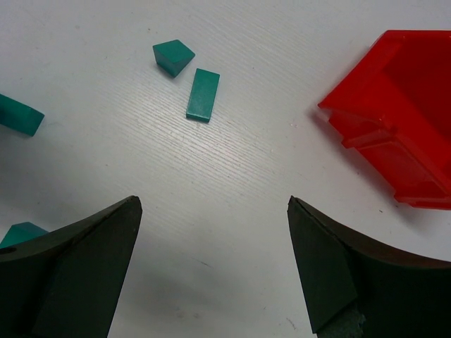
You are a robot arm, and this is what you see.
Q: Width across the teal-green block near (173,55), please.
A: about 32 mm
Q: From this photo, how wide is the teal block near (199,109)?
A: about 24 mm
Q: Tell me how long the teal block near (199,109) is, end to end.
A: about 52 mm
